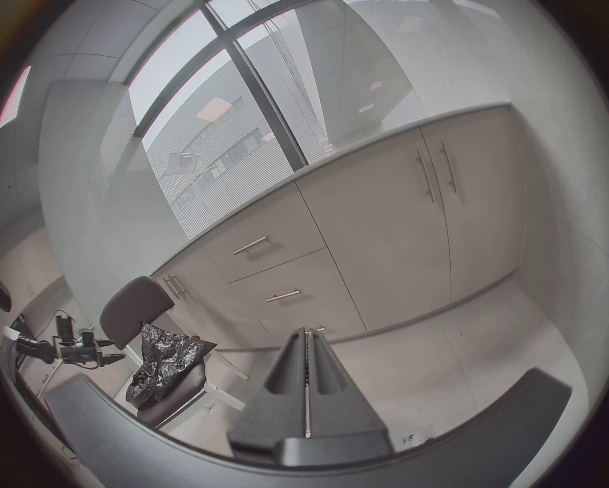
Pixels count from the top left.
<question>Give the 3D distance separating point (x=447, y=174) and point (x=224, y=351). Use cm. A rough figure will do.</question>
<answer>Straight line: 162 cm.</answer>
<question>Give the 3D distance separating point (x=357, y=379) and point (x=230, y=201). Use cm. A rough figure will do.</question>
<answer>Straight line: 116 cm.</answer>
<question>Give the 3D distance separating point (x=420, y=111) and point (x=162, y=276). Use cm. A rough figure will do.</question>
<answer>Straight line: 164 cm.</answer>
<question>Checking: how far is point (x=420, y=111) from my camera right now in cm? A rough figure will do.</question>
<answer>It's 59 cm away.</answer>
